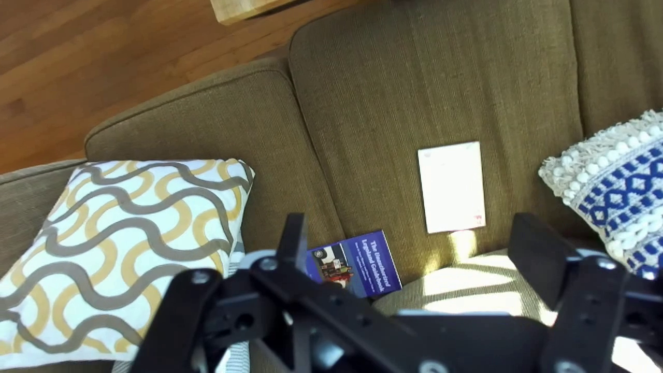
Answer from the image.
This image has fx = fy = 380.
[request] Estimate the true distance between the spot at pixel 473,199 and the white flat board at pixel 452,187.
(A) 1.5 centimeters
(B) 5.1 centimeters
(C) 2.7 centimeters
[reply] (B)
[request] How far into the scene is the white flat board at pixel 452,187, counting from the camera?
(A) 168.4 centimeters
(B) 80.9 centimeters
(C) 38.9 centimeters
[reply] (B)
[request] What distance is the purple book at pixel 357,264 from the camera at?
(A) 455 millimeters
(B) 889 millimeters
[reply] (B)
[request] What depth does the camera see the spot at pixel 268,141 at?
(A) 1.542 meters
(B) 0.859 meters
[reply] (B)
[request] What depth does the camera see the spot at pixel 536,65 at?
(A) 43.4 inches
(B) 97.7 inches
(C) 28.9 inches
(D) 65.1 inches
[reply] (C)
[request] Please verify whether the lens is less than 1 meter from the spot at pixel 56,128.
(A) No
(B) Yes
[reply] (A)
